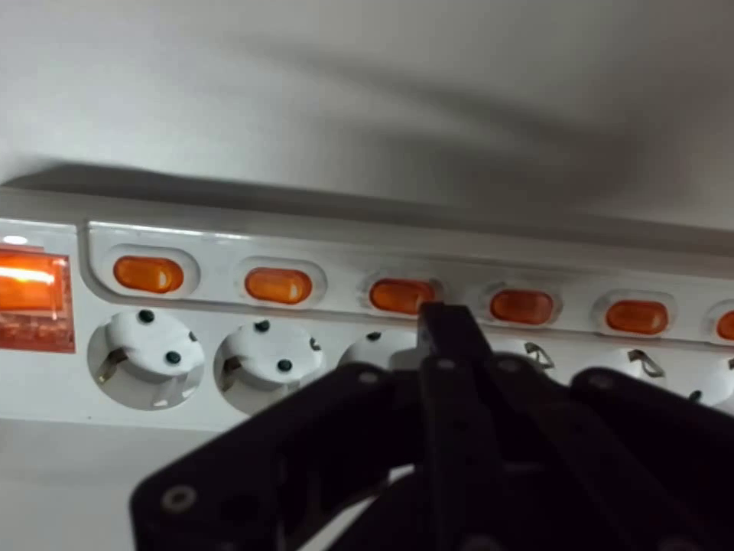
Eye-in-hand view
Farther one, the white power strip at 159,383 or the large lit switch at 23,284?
the white power strip

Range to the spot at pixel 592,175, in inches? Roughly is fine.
9in

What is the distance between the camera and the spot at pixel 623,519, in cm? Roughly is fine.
8cm

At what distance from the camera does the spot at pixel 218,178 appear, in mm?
207mm

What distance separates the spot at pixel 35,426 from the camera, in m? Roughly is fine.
0.24m

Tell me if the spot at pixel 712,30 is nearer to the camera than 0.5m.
yes

